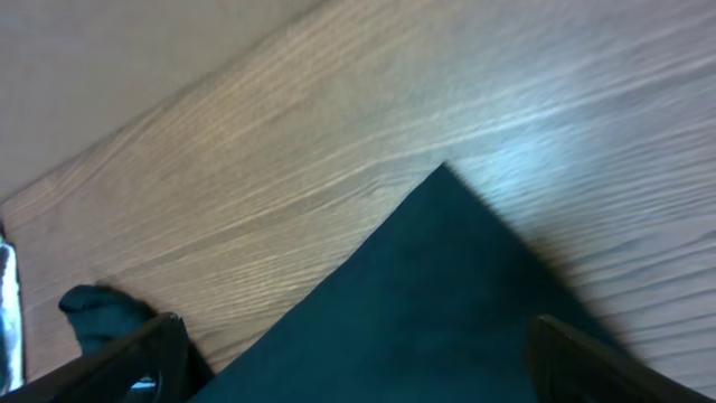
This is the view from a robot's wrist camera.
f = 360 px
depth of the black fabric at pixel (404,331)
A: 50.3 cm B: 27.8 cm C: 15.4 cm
B
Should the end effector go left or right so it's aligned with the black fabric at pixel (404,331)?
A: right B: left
A
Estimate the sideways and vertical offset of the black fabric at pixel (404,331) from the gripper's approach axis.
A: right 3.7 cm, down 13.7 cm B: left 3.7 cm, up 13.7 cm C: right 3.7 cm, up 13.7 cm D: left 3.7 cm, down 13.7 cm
A
